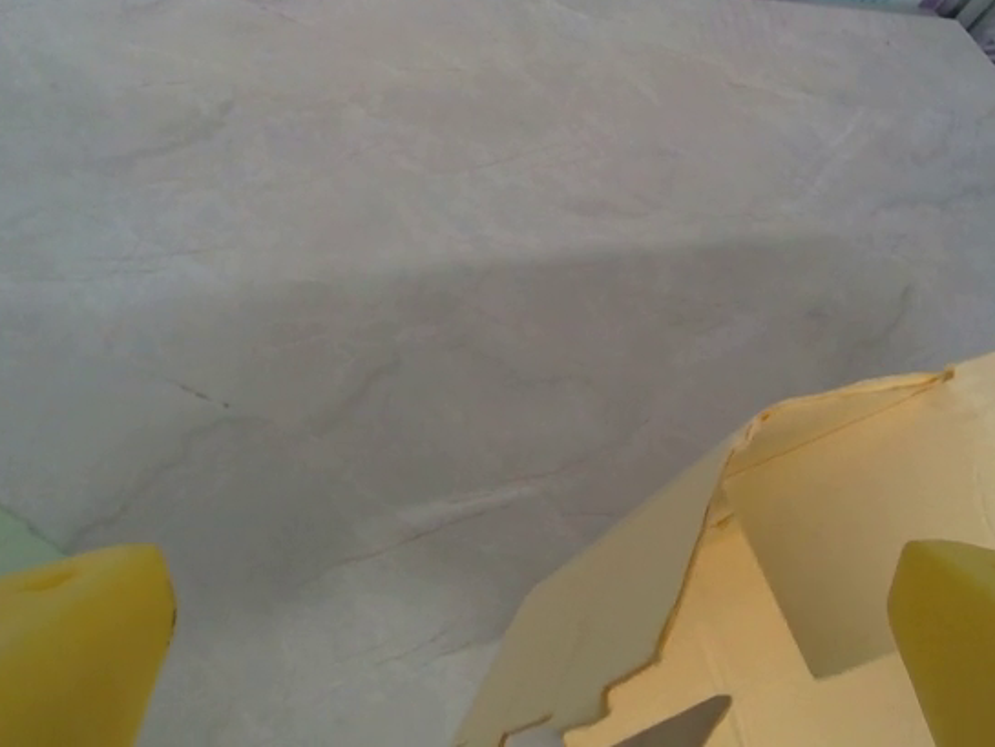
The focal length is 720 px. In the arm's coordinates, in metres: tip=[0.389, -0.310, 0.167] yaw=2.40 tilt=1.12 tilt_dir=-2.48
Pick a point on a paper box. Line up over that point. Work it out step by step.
Paper box: at (966, 459)
Where the gripper would land: (366, 723)
Error right in the picture ~ 0.077 m
Error up in the picture ~ 0.024 m
Picture right, in the arm's axes = (cos(yaw), sin(yaw)) = (cos(2.40), sin(2.40)) = (-0.737, 0.675)
Picture up, in the arm's axes = (-sin(yaw), cos(yaw)) = (-0.675, -0.737)
Move = error right * picture right + error up * picture up = 0.077 * (-0.737, 0.675) + 0.024 * (-0.675, -0.737) = (-0.073, 0.034) m
New position = tip + move = (0.389, -0.310) + (-0.073, 0.034) = (0.316, -0.276) m
Distance to move = sqrt((-0.073)**2 + 0.034**2) = 0.081 m
Lined up already (within 0.02 m)? 0.081 >= 0.02, so no
